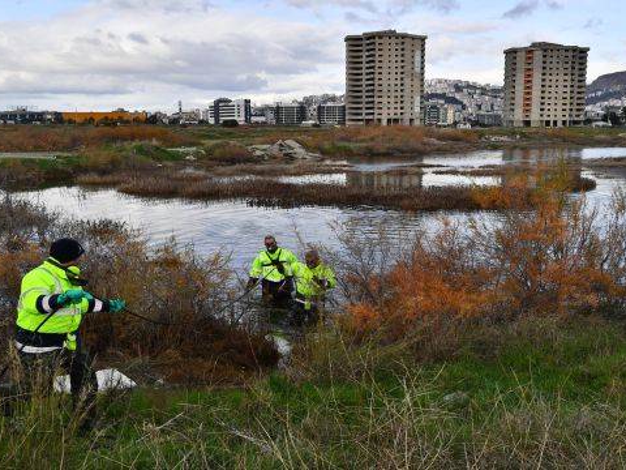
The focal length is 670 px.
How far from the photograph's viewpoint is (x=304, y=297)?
37.3 ft

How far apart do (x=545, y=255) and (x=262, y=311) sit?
485cm

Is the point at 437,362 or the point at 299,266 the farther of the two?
the point at 299,266

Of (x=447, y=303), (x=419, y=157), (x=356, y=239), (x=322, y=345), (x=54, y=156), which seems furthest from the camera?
(x=419, y=157)

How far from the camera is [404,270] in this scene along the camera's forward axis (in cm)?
1029

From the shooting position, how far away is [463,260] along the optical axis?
1159 cm

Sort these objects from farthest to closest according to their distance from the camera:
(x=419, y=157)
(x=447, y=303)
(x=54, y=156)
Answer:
(x=419, y=157)
(x=54, y=156)
(x=447, y=303)

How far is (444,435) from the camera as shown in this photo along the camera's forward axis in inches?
171

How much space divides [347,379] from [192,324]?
10.8 feet

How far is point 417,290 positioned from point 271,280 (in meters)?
3.58

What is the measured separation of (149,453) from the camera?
4984 mm

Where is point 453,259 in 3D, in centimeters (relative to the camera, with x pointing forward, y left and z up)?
(1126, -235, -41)

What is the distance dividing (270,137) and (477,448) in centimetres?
6574

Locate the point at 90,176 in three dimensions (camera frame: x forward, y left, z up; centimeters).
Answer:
(3823, 1279, 334)

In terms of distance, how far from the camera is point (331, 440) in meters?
4.85

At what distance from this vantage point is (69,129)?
67.9m

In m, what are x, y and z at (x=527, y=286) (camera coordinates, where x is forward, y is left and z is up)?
(10.97, -3.51, -0.84)

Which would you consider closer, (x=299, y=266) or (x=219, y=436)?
(x=219, y=436)

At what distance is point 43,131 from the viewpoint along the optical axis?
62.8 meters

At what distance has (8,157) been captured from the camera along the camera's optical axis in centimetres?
4401

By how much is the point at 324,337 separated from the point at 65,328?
273 centimetres

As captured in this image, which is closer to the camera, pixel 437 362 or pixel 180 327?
pixel 437 362

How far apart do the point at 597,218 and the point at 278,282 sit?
14225mm
